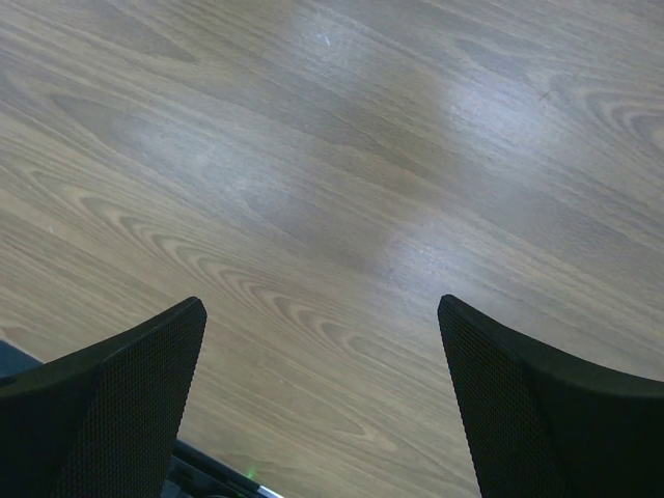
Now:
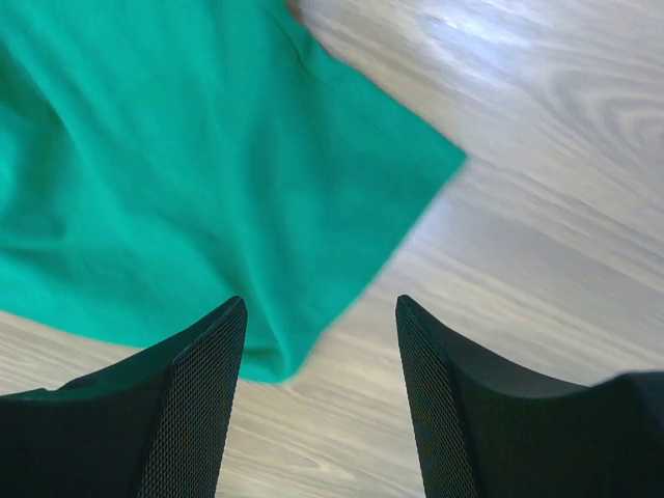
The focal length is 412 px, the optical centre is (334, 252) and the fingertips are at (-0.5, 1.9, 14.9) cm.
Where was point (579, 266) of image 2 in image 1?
[585, 226]
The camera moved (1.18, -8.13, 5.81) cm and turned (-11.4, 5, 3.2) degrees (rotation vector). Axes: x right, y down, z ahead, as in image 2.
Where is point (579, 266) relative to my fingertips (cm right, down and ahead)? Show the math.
Same point in image 1: (585, 226)
Lens distortion: small
With the camera's turn undone = (585, 226) rotated by (11.4, -5, -3.2) degrees = (542, 132)
Parallax in y = 132 − 266 = -134 px
Pixels from centre = 132 − 252 = -120 px
Depth = (focal length × move down − pixels from centre × move ahead) ÷ parallax = (412 × (-8.13) − (-120) × 5.81) ÷ (-134) = (-3349.56 − (-697.2)) ÷ (-134) = -2652.36 ÷ (-134) = 19.8 cm
Right of the camera = (x − centre x) × depth ÷ focal length = (579 − 334) × 19.8 ÷ 412 = 11.8 cm
Down from the camera = (y − centre y) × depth ÷ focal length = (266 − 252) × 19.8 ÷ 412 = 0.7 cm
From the fingertips = (right, down, depth) − fingertips = (11.8, 0.7, 19.8) − (-0.5, 1.9, 14.9) = (12.3, -1.2, 4.9) cm
Between the fingers? no
